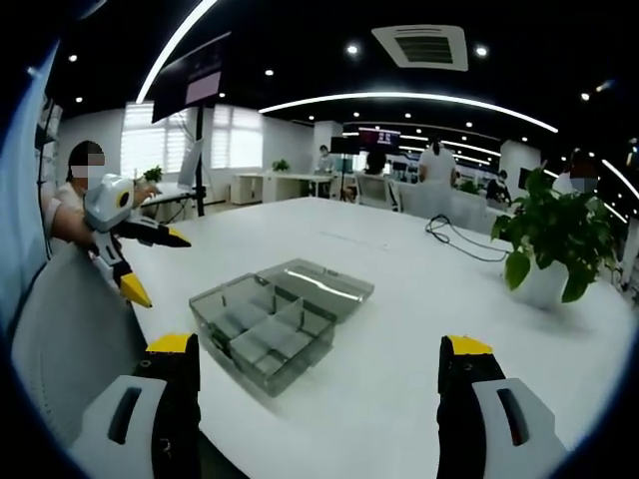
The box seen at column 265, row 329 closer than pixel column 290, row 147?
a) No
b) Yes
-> b
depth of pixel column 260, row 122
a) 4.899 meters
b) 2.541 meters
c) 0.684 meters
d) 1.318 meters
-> a
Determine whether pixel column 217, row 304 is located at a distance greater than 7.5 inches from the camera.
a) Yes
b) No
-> a
